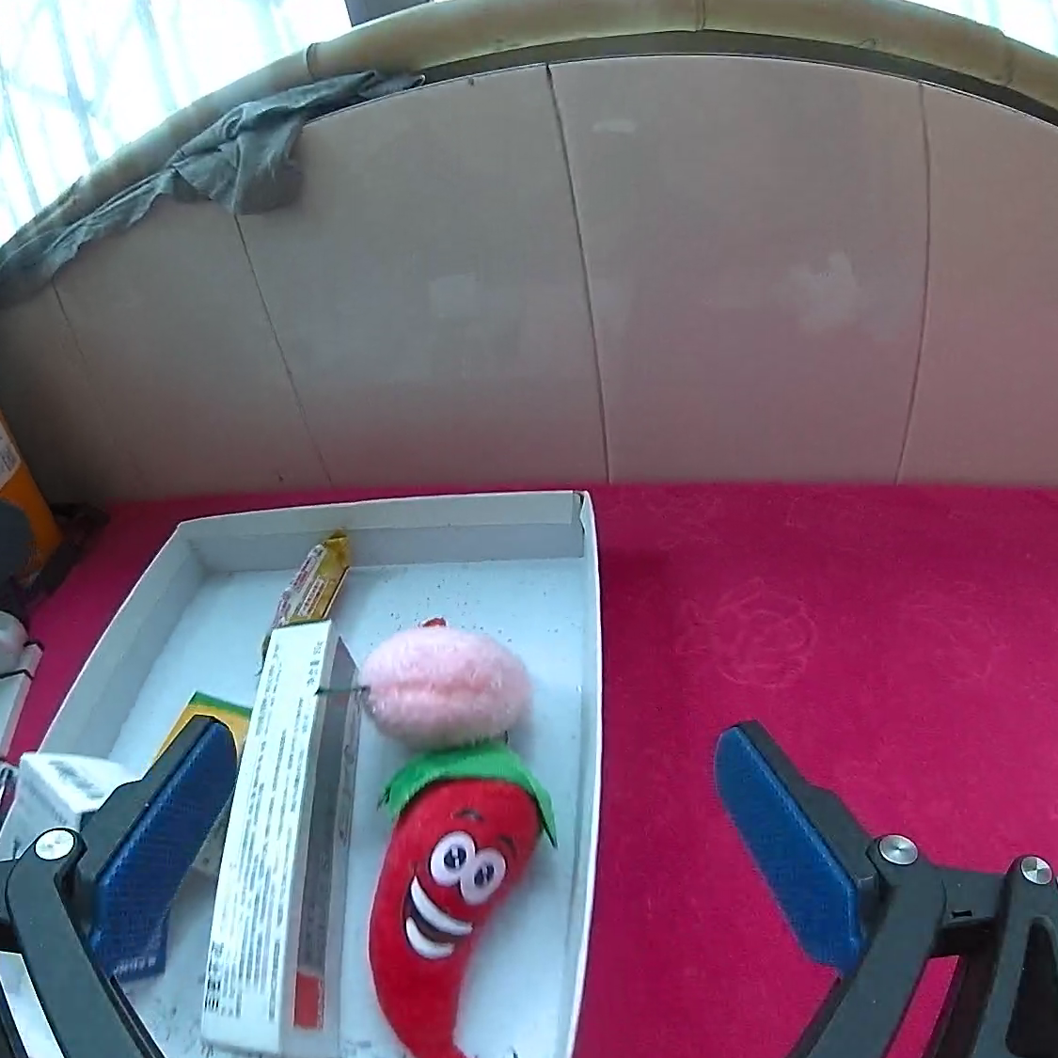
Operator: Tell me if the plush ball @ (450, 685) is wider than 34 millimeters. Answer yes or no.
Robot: Yes
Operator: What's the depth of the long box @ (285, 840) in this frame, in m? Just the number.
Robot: 0.17
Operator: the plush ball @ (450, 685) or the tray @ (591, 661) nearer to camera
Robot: plush ball
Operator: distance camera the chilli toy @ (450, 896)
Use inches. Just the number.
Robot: 6
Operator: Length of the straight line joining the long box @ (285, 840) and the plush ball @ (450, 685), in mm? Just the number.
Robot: 75
